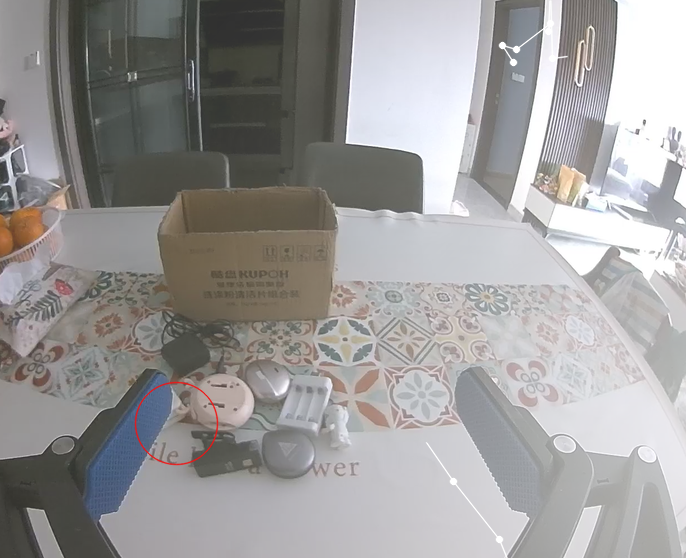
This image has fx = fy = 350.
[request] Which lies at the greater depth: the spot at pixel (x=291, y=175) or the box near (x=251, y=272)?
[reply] spot at pixel (x=291, y=175)
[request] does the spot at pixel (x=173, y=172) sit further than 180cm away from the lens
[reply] no
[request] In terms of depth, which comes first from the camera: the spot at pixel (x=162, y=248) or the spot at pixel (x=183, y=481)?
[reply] spot at pixel (x=183, y=481)
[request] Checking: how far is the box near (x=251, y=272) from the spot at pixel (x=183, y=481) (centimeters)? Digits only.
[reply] 27
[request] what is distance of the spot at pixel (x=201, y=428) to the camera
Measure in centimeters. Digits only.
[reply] 34
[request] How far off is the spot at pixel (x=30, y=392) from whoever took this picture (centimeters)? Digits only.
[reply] 31
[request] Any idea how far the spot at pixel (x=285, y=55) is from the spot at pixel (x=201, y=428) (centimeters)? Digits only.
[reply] 174
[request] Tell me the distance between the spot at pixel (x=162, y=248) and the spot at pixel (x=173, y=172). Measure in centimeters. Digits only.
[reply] 54
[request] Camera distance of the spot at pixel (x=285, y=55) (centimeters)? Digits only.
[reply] 147
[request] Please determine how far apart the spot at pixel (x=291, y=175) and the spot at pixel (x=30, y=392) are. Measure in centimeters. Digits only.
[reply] 171
